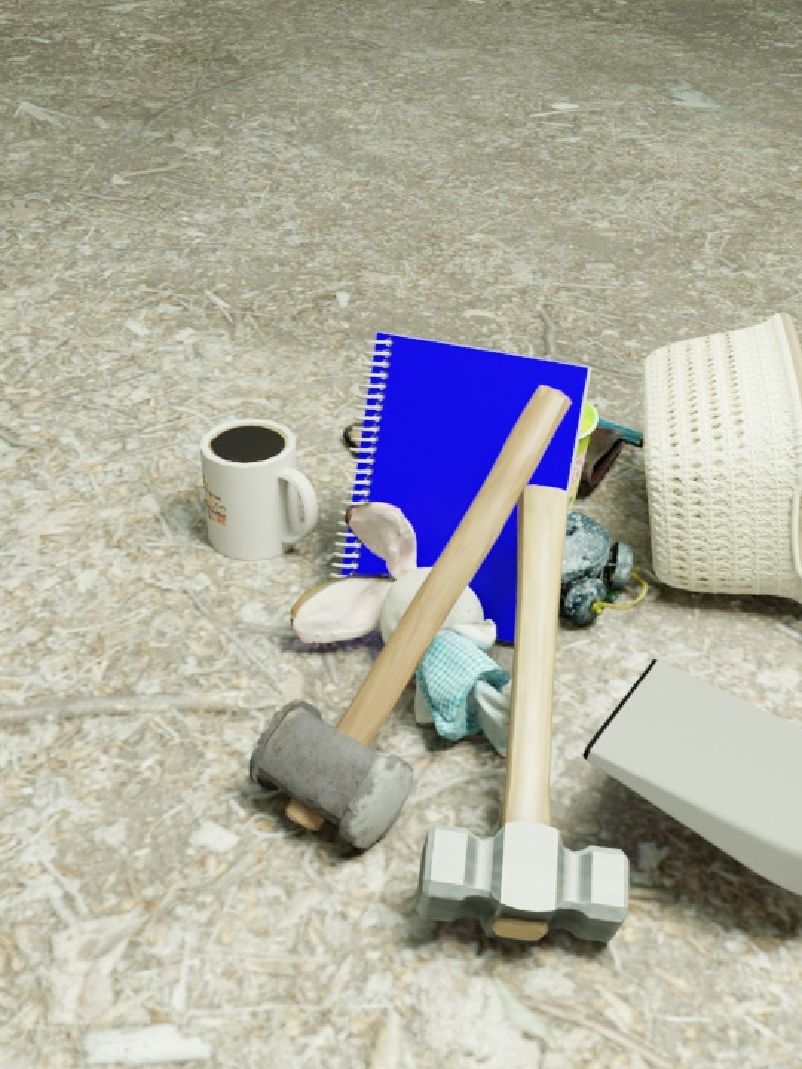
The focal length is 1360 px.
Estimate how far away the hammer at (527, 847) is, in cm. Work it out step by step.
Edge pixels: (562, 492), (455, 920)
True size across the view ≈ 28.2 cm
Size in pixels = √((562 - 455)² + (920 - 492)²) = 441 px
Depth = focal length · true size / size in pixels = 1360 · 28.2 / 441 = 87.0 cm
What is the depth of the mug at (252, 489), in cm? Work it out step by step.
Edge pixels: (257, 418), (257, 560)
True size across the view ≈ 11.4 cm
Size in pixels = 560 - 418 = 142 px
Depth = focal length · true size / size in pixels = 1360 · 11.4 / 142 = 109.2 cm
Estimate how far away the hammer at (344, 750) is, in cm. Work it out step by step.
Edge pixels: (568, 401), (288, 794)
True size across the view ≈ 31.3 cm
Size in pixels = √((568 - 288)² + (794 - 401)²) = 483 px
Depth = focal length · true size / size in pixels = 1360 · 31.3 / 483 = 88.1 cm
